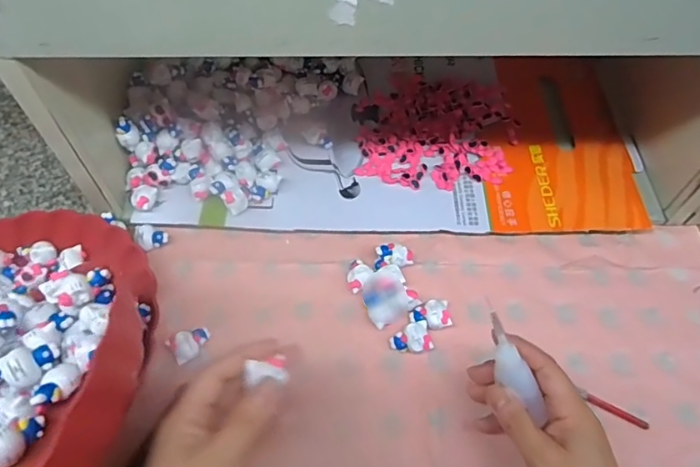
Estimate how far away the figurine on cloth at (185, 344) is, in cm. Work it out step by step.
Endpoints: (171, 353), (208, 331)
Actual span ≈ 3.8 cm
Span in the image = √((208 - 171)² + (353 - 331)²) = 43 px
Focal length ≈ 510 px
Distance from the camera = focal length · actual span / span in the image = 510 · 3.8 / 43 = 45.1 cm
